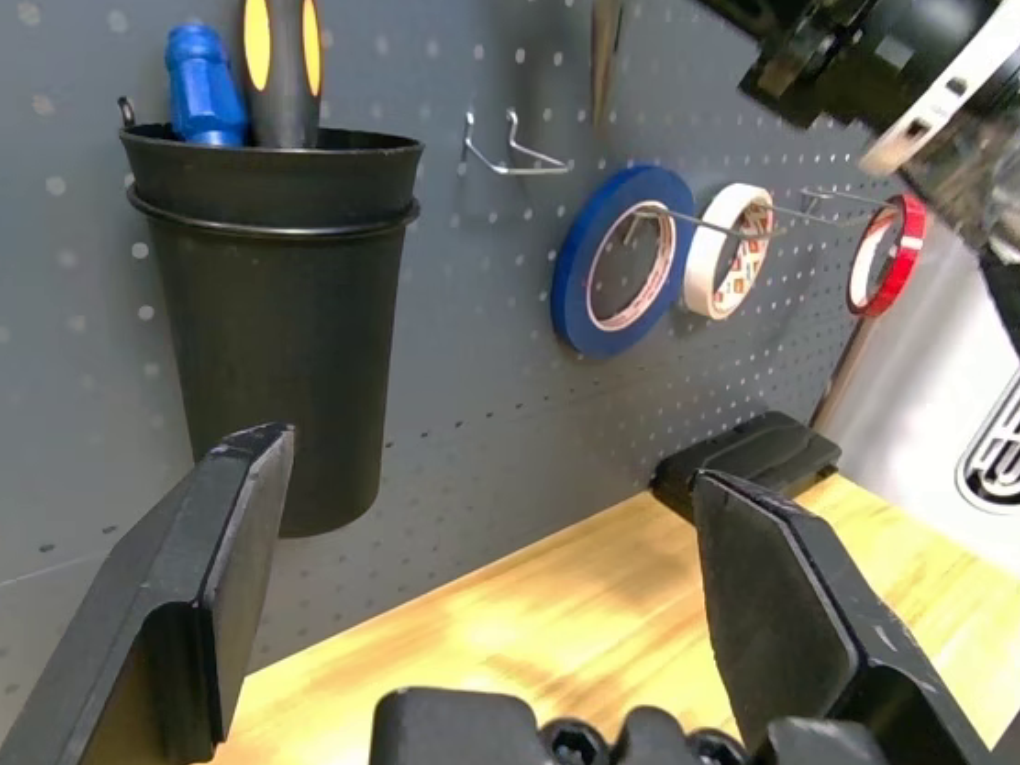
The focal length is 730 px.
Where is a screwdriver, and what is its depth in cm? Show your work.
Location: (279, 21)
Edges: (246, 70), (321, 70)
Span in the image = 321 - 246 = 75 px
Actual span ≈ 2.2 cm
Depth = focal length × actual span / span in the image = 730 × 2.2 / 75 = 21.4 cm
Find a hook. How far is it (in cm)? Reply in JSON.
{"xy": [556, 167], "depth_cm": 37.1}
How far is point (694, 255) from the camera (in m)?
0.46
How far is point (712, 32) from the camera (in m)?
0.40
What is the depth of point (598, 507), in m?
0.57
